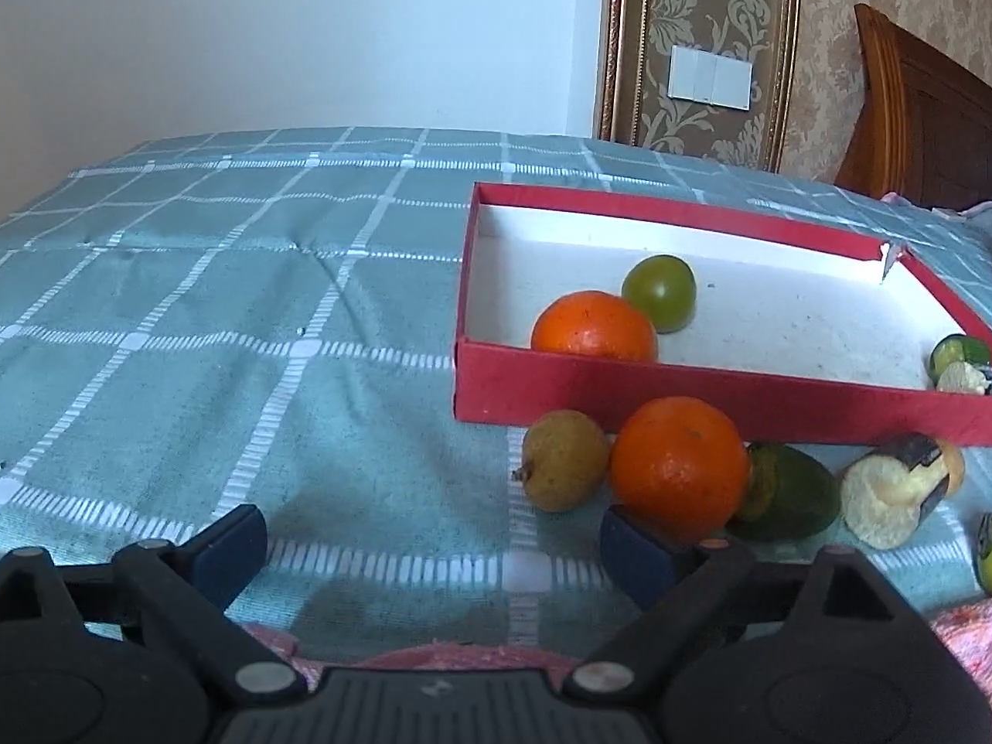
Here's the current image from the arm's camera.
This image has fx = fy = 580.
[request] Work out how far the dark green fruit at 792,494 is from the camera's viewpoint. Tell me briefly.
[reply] I'd say 14.7 cm.
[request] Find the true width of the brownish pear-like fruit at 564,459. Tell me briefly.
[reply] Maybe 2.6 cm.
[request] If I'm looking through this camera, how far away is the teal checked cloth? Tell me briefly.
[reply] Its depth is about 26.7 cm.
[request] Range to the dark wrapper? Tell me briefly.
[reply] I'd estimate 14.2 cm.
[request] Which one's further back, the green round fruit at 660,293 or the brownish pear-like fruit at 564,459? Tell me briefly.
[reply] It's the green round fruit.
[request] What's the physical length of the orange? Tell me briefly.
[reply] Around 4.2 cm, longest side.
